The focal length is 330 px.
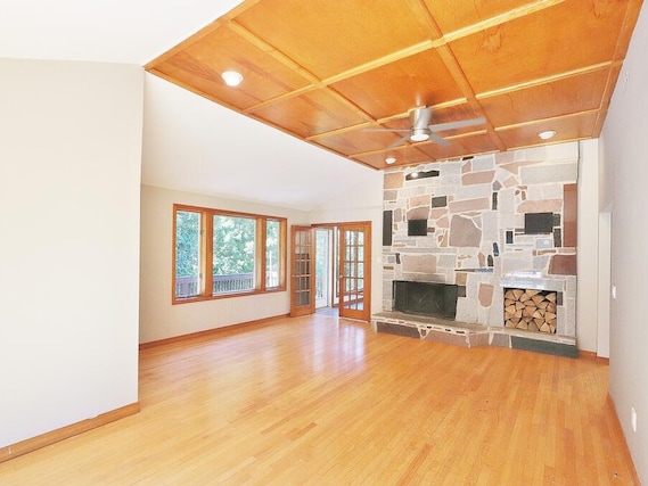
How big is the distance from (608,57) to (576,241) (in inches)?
111

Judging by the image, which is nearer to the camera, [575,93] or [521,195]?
[575,93]

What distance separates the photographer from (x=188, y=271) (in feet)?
17.3

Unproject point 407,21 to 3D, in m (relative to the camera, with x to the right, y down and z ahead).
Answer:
(0.54, -1.46, 2.18)

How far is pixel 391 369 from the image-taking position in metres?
3.91

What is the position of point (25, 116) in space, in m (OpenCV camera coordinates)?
(-2.03, -0.86, 2.13)

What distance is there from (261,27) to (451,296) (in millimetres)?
4797

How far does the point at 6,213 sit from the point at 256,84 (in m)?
2.15

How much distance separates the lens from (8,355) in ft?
6.76

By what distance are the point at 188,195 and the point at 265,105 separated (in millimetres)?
2373

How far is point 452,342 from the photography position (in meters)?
4.99

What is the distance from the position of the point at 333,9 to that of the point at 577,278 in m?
4.73

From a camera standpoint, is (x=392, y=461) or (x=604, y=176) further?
(x=604, y=176)

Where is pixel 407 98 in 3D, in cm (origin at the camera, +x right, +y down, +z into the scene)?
(81, -143, 328)

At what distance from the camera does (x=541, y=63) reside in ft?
8.85

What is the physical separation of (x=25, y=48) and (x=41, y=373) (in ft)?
7.14

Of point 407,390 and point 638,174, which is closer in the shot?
point 638,174

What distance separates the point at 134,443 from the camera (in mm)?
2281

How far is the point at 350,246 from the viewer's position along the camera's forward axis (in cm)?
694

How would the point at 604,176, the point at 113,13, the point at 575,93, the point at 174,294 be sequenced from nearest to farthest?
the point at 113,13 → the point at 575,93 → the point at 604,176 → the point at 174,294

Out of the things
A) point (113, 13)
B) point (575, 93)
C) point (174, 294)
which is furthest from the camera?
point (174, 294)

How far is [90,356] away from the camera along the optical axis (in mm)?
2429

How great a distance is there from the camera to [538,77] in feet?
9.60
